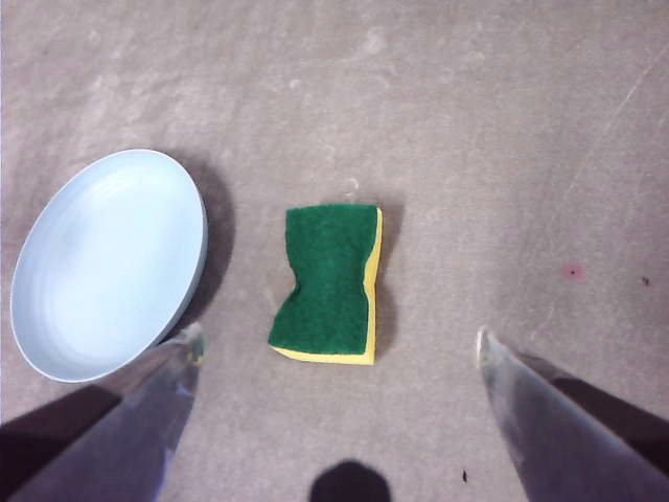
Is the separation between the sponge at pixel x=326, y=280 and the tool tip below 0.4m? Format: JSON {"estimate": true}
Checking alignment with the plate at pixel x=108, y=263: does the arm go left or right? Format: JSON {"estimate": "left"}
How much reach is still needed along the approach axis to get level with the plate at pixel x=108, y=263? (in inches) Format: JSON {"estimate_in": 10.5}
